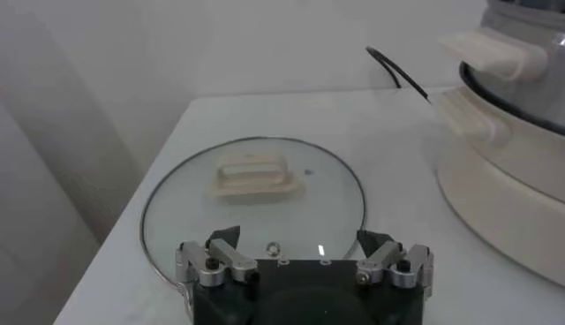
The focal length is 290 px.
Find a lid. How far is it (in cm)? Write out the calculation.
Pixel: (297, 210)
Edges: (141, 221), (361, 188)
Span in pixels = √((361 − 141)² + (221 − 188)²) = 222 px
Real span ≈ 28.5 cm
Depth = focal length × real span / span in pixels = 290 × 28.5 / 222 = 37.2 cm
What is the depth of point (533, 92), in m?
0.23
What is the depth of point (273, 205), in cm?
36.6
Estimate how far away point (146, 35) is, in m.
0.56
